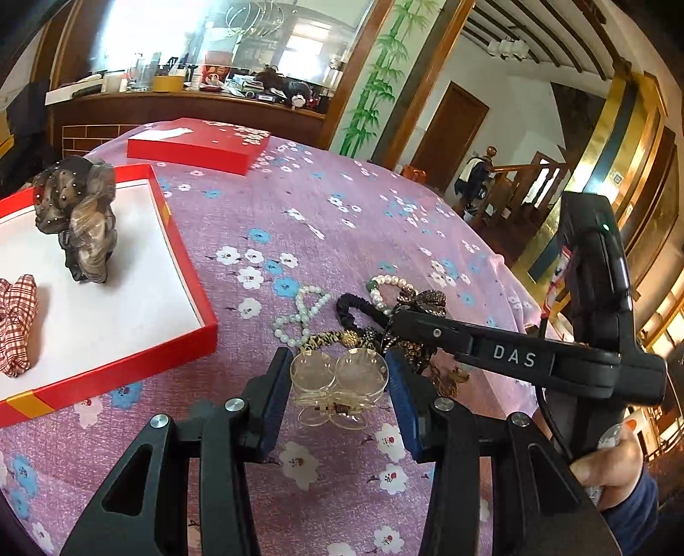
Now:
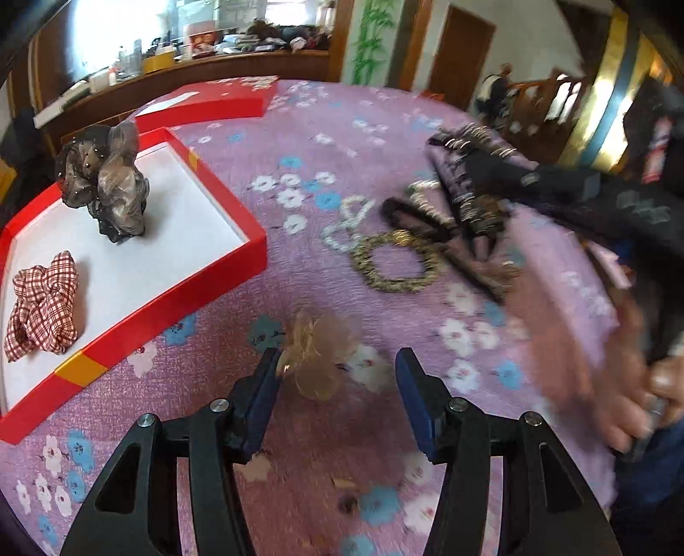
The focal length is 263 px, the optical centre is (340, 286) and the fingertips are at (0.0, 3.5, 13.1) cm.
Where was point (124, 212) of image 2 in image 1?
[89, 261]
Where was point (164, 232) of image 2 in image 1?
[125, 285]
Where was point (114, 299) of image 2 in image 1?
[67, 342]
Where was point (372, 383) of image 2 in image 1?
[301, 480]
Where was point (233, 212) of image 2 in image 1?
[191, 287]
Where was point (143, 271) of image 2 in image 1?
[98, 322]
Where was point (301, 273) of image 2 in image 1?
[246, 363]
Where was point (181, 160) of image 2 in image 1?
[155, 206]
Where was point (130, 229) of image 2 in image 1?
[92, 277]
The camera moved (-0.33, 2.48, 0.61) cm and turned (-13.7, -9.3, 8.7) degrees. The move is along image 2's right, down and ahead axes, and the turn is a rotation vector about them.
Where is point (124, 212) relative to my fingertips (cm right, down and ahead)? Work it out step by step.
Same point in image 1: (89, 261)
Lens distortion: too large to triangulate
Depth ≈ 11.8 cm
Right of the camera ≈ -13.5 cm
Down from the camera ≈ -4.6 cm
From the fingertips = (right, down, depth) - fingertips = (-13.5, -4.6, 11.8) - (0.0, 3.5, 13.1) = (-13.5, -8.1, -1.3) cm
Between the fingers? no
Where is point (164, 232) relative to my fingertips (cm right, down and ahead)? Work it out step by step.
Same point in image 1: (125, 285)
Lens distortion: too large to triangulate
Depth ≈ 16.3 cm
Right of the camera ≈ -13.2 cm
Down from the camera ≈ -4.0 cm
From the fingertips = (right, down, depth) - fingertips = (-13.2, -4.0, 16.3) - (0.0, 3.5, 13.1) = (-13.2, -7.5, 3.2) cm
Between the fingers? no
